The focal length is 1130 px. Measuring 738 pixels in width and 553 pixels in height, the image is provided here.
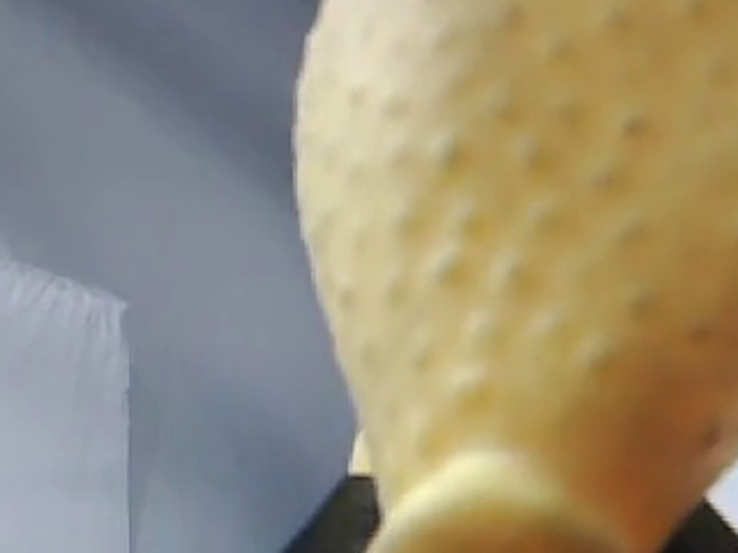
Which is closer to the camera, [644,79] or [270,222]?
[644,79]

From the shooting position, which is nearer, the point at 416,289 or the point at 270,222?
the point at 416,289

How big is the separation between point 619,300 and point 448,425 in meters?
0.017

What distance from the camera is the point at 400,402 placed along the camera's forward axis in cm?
9.6

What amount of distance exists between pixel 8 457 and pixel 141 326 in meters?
0.135

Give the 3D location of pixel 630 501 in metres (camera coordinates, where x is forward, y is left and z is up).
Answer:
(0.088, -0.021, -0.018)

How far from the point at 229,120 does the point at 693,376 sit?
0.897m

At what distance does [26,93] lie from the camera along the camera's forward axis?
0.895 m

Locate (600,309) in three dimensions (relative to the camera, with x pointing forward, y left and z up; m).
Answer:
(0.089, -0.018, -0.003)

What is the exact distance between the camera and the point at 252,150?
3.147 feet

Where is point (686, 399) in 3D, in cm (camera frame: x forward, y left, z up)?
(8.9, -2.5, -1.0)

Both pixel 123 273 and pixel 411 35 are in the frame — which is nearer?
pixel 411 35

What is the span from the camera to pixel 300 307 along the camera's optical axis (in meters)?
0.910

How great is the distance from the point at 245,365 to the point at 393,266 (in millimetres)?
776

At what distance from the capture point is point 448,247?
0.312ft

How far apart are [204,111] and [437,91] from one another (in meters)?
0.879

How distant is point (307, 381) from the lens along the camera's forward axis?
88.5 centimetres

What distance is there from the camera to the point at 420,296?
0.315 ft

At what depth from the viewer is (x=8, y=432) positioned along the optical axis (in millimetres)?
768

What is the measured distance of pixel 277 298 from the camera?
0.904 m

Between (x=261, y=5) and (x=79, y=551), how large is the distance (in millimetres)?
518
